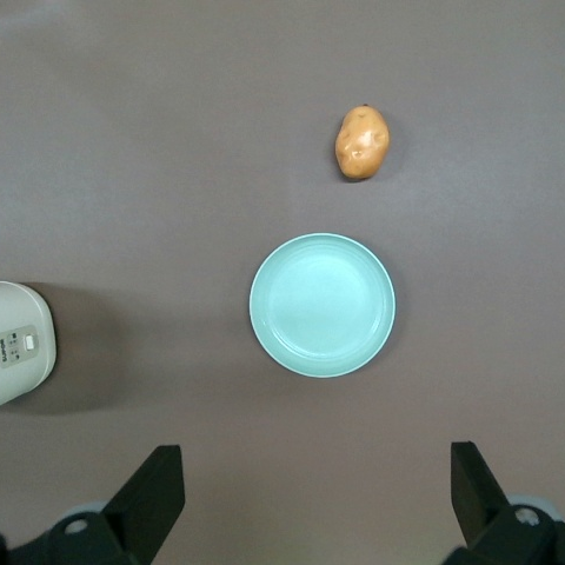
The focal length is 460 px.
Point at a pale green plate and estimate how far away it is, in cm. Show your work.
Location: (321, 304)
Endpoints: (250, 305), (396, 305)
Size in the image = 396 - 250 = 146 px
Physical size ≈ 19.8 cm
Depth = focal length · physical size / size in the image = 460 · 19.8 / 146 = 62.4 cm
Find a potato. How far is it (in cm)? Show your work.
Location: (363, 143)
Endpoints: (349, 178), (375, 109)
Size in the image = √((375 - 349)² + (178 - 109)²) = 74 px
Physical size ≈ 9.2 cm
Depth = focal length · physical size / size in the image = 460 · 9.2 / 74 = 57.2 cm
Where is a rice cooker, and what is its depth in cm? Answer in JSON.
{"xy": [5, 347], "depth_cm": 53.6}
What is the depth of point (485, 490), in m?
0.11
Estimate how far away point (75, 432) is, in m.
0.66
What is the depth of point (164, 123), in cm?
61.8
